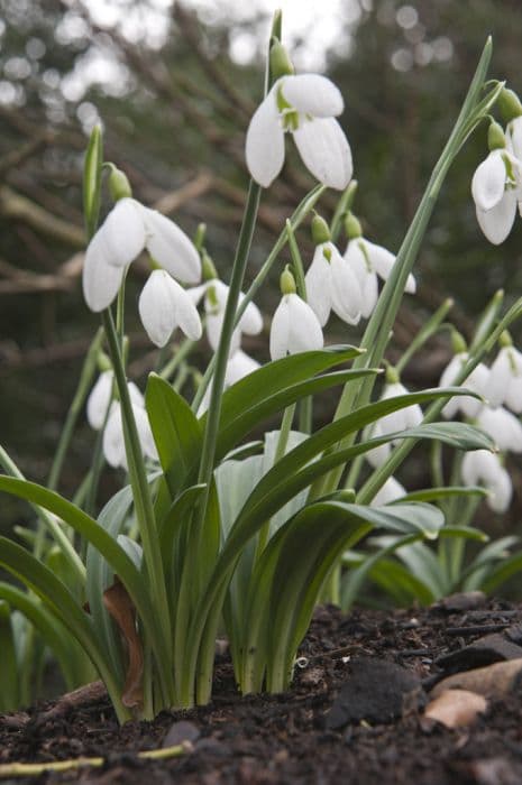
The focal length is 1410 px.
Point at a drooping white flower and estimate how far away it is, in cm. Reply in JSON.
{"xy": [128, 247], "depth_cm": 39.9}
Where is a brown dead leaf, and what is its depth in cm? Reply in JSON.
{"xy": [130, 639], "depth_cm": 47.2}
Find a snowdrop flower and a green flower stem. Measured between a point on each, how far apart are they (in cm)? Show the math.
Snowdrop flower: pixel (303, 123), depth ≈ 41.3 cm
Green flower stem: pixel (143, 510), depth ≈ 44.4 cm
Offset across the image ≈ 12.6 cm
Depth offset = 44.4 − 41.3 = 3.1 cm
Total distance = √(offset across the image² + depth offset²) = √(12.6² + 3.1²) = 13.0 cm
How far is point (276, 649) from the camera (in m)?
0.478
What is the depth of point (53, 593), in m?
0.470
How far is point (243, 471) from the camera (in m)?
0.538
